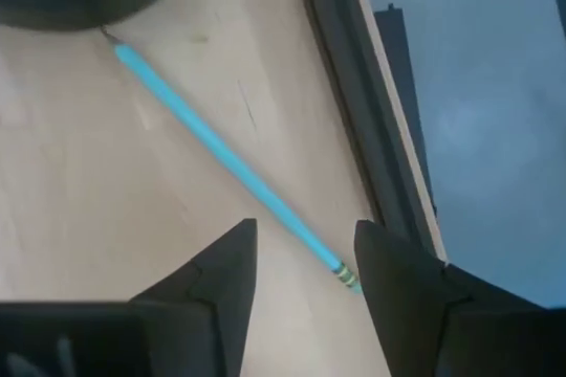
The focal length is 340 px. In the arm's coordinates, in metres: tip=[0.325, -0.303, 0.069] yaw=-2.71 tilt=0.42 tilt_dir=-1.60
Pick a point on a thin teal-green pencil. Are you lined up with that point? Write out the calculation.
Thin teal-green pencil: at (222, 157)
Where the gripper would land: (269, 225)
Error right in the image: about -0.024 m
Error up in the image: about 0.033 m
Image right, in the arm's axes = (cos(yaw), sin(yaw)) = (cos(-2.71), sin(-2.71)) = (-0.908, -0.418)
Image up, in the arm's axes = (-sin(yaw), cos(yaw)) = (0.418, -0.908)
Move = error right * image right + error up * image up = -0.024 * (-0.908, -0.418) + 0.033 * (0.418, -0.908) = (0.036, -0.020) m
Target = tip + move = (0.325, -0.303) + (0.036, -0.020) = (0.361, -0.323) m
Length of the move = sqrt(0.036^2 + (-0.020)^2) = 0.041 m
Lined up (within 0.02 m)? 0.041 >= 0.02, so no
